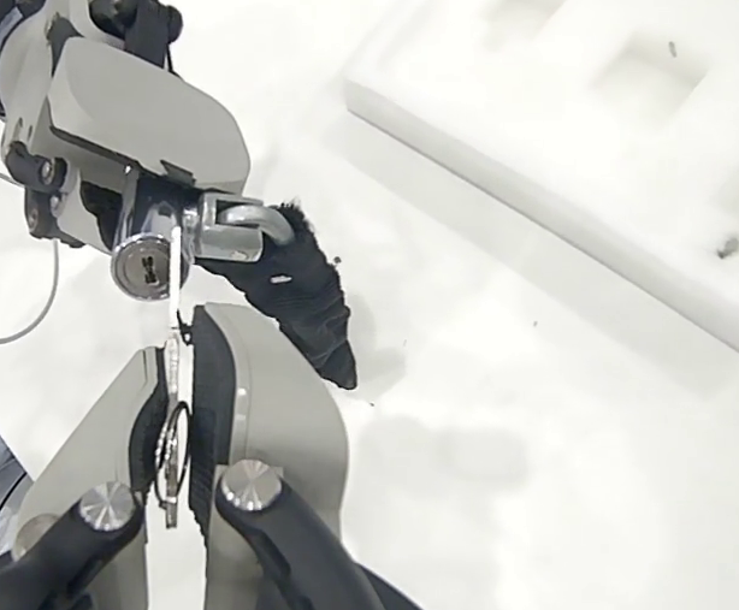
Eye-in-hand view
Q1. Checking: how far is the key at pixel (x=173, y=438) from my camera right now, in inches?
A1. 4.0 in

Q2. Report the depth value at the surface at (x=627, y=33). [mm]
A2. 425 mm

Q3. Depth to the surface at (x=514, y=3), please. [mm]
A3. 441 mm

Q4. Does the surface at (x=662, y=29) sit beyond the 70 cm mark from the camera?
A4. no

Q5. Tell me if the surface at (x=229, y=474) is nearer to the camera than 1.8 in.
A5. no

